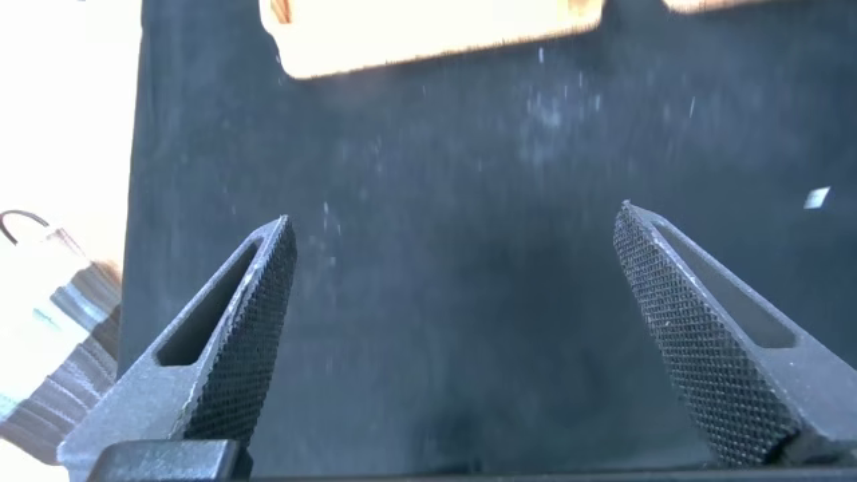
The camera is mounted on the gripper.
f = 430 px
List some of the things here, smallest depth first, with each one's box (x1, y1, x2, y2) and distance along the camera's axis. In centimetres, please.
- small white paper scrap: [803, 186, 830, 209]; 42.5 cm
- light wooden board: [258, 0, 765, 79]; 53.5 cm

